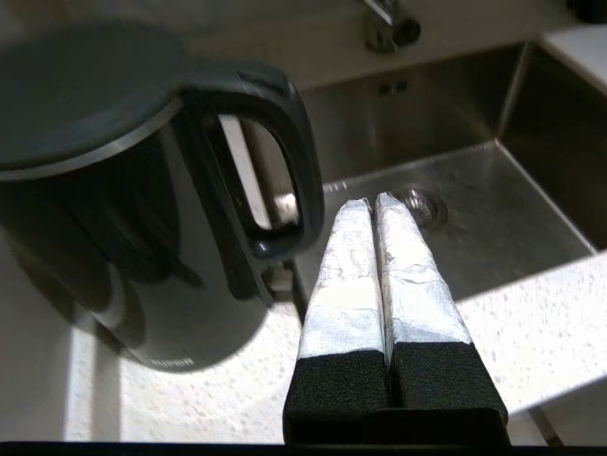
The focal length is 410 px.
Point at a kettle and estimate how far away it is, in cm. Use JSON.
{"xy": [79, 141], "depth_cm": 17.2}
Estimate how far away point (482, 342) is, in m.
0.342
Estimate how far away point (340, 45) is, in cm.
63.4
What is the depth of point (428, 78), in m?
0.659
